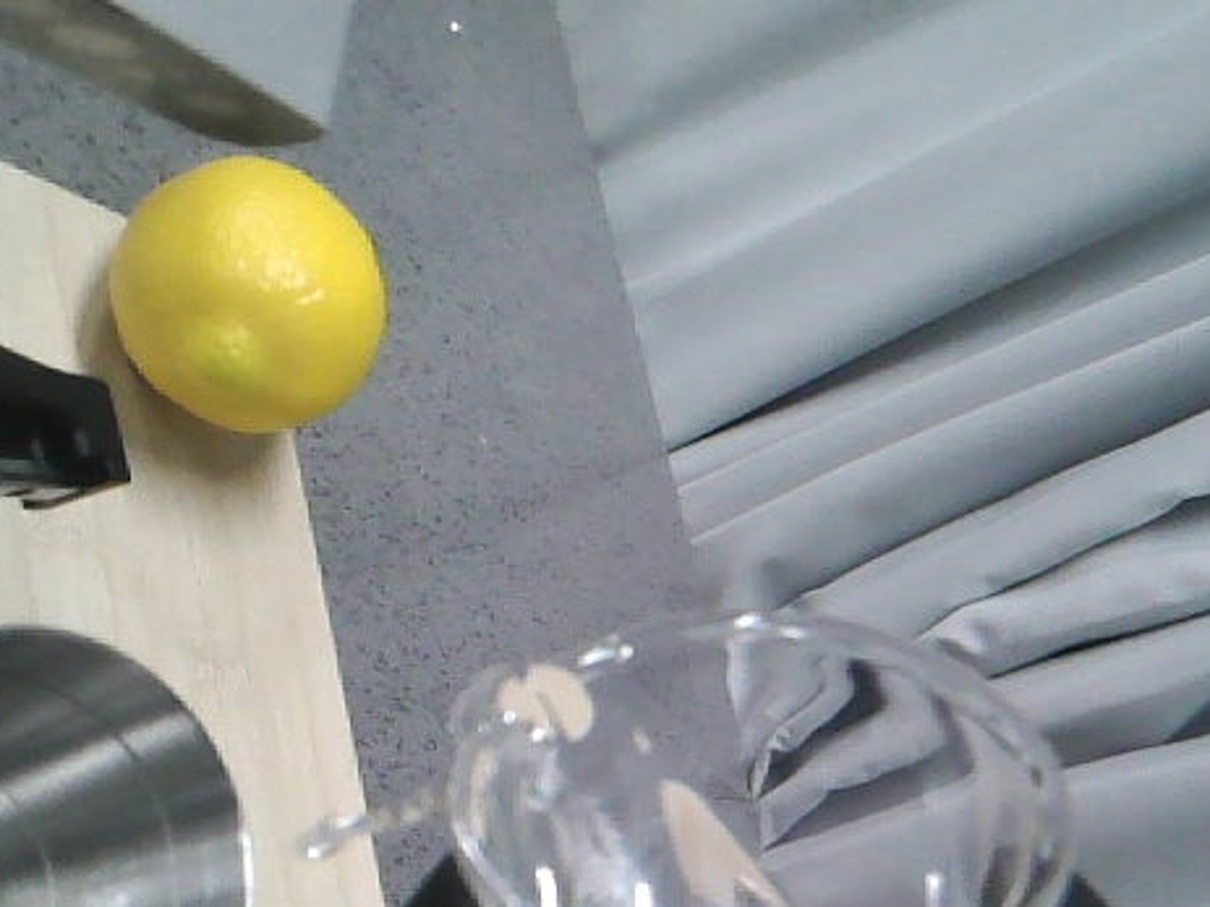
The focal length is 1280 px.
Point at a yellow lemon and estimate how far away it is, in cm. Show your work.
Pixel: (246, 275)
Opposite edges: (189, 174), (310, 417)
Size in pixels = sqrt((310 - 189)^2 + (417 - 174)^2) = 271 px
Actual size: about 6.5 cm
Distance = focal length * actual size / size in pixels = 1280 * 6.5 / 271 = 30.7 cm
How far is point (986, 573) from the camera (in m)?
0.627
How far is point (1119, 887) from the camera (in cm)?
61.7
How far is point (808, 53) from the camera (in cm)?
75.8
